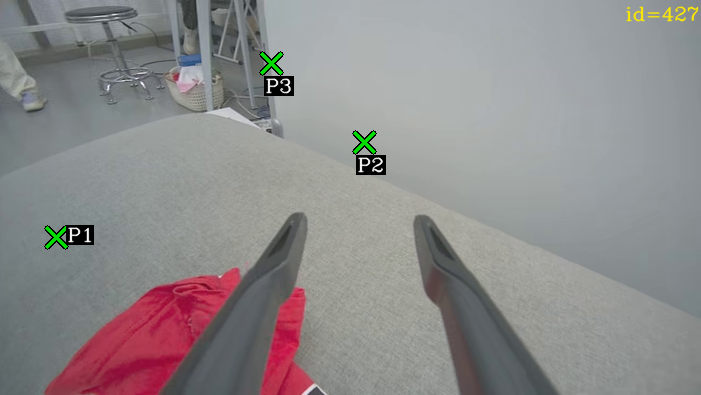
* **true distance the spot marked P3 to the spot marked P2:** 362mm
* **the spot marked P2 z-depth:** 704mm
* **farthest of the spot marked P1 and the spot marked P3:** the spot marked P3
